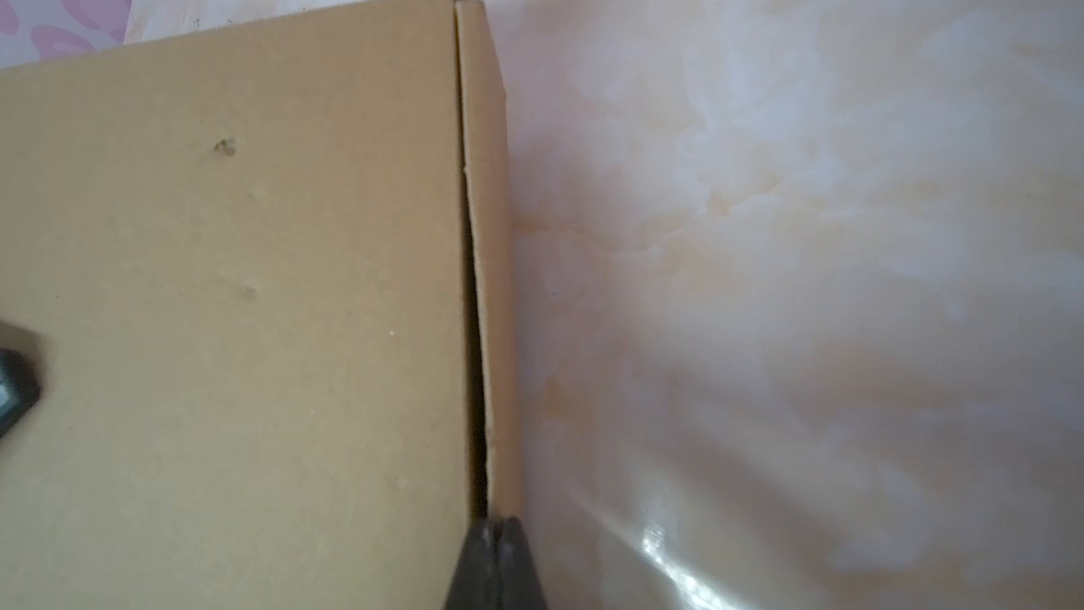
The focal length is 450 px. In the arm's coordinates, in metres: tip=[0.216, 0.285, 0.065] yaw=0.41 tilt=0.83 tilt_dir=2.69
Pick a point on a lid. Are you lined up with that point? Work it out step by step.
Lid: pixel (221, 302)
Spot straight below the gripper: (592, 480)
Error right in the image: about -0.060 m
Error up in the image: about 0.050 m
Image right, in the arm's axes = (cos(yaw), sin(yaw)) = (cos(0.41), sin(0.41)) = (0.917, 0.399)
Image up, in the arm's axes = (-sin(yaw), cos(yaw)) = (-0.399, 0.917)
Move = error right * image right + error up * image up = -0.060 * (0.917, 0.399) + 0.050 * (-0.399, 0.917) = (-0.075, 0.022) m
Goal = tip + move = (0.216, 0.285) + (-0.075, 0.022) = (0.141, 0.307) m
Length of the move = sqrt((-0.075)^2 + 0.022^2) = 0.078 m
Lined up (within 0.02 m)? 0.078 >= 0.02, so no
